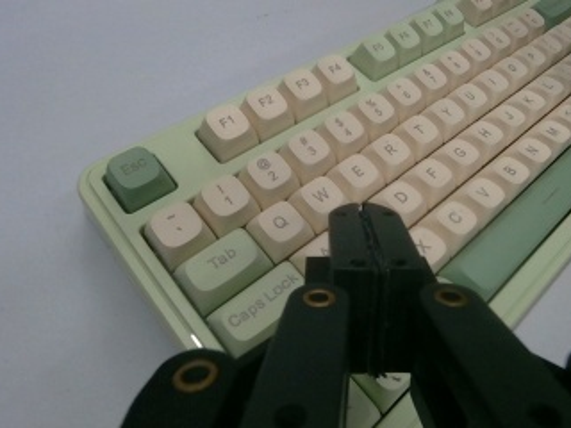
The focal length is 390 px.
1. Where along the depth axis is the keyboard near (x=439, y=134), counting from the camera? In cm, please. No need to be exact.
16
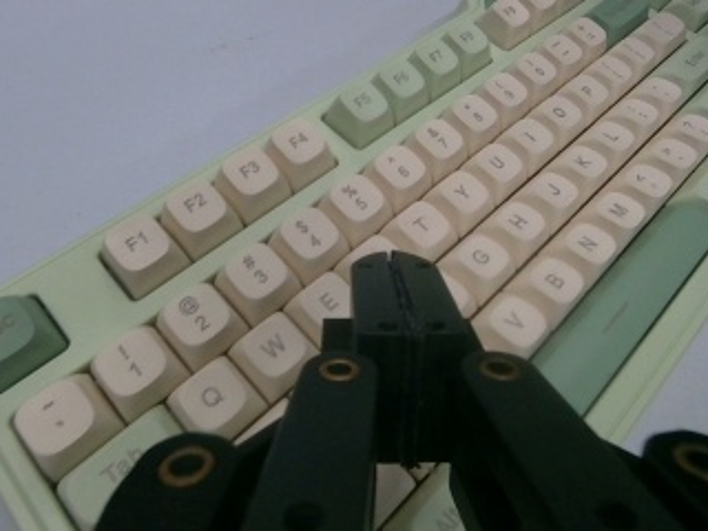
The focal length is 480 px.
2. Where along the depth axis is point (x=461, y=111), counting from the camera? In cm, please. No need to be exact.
17
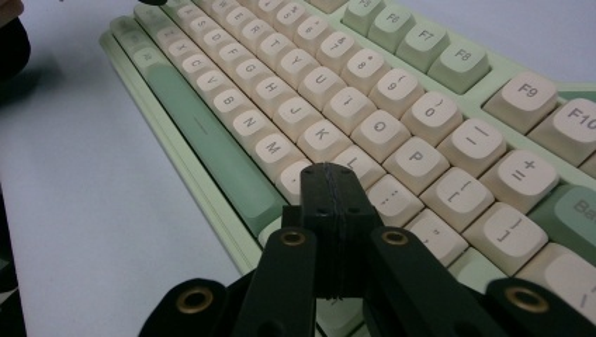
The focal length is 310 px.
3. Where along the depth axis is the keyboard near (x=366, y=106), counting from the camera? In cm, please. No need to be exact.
13
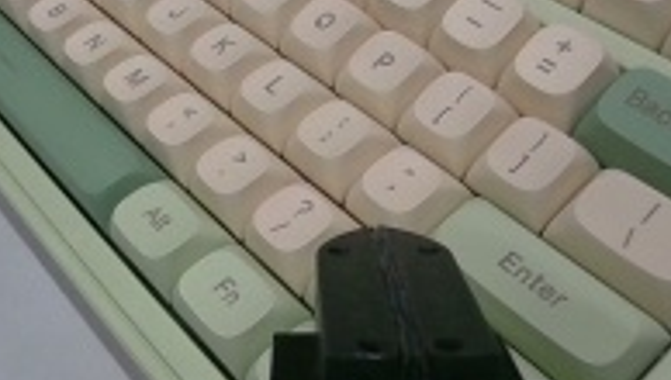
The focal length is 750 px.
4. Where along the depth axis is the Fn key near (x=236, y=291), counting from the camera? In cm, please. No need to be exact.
13
